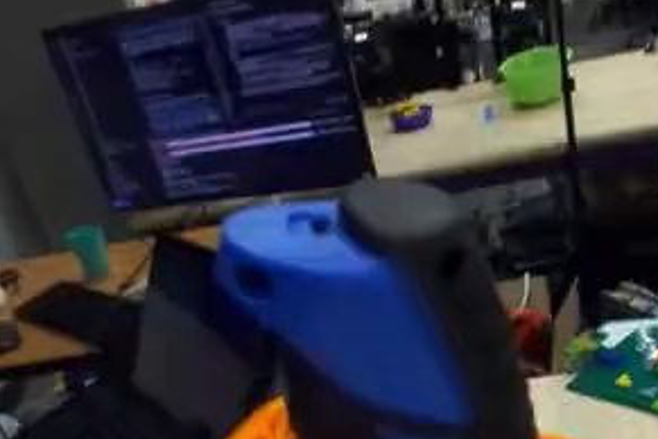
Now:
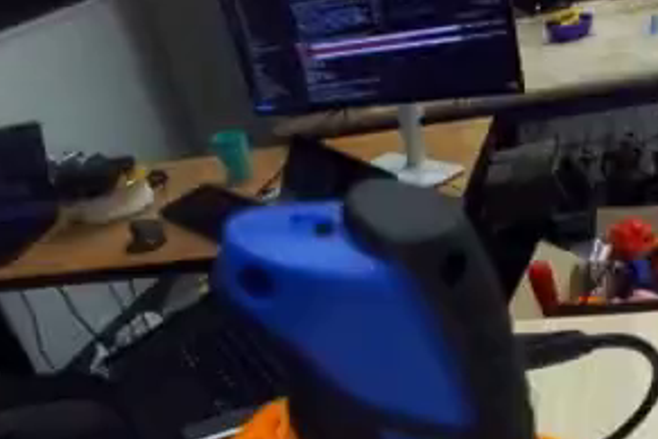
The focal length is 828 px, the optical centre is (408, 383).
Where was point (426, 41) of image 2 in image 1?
[280, 137]
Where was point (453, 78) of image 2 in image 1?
[307, 171]
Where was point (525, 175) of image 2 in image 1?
hidden
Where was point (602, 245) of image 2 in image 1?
hidden
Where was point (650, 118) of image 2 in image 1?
[492, 197]
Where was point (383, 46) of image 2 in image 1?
[238, 142]
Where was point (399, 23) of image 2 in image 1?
[252, 121]
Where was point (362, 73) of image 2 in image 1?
[218, 169]
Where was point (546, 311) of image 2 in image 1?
hidden
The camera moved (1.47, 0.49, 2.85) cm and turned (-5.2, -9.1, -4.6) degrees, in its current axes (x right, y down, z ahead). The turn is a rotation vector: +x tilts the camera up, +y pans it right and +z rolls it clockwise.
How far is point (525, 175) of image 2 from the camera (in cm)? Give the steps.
In image 1: hidden, so can't triangulate
Depth ≈ 271.2 cm
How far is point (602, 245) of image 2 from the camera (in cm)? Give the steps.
In image 1: hidden, so can't triangulate
Depth ≈ 121.9 cm
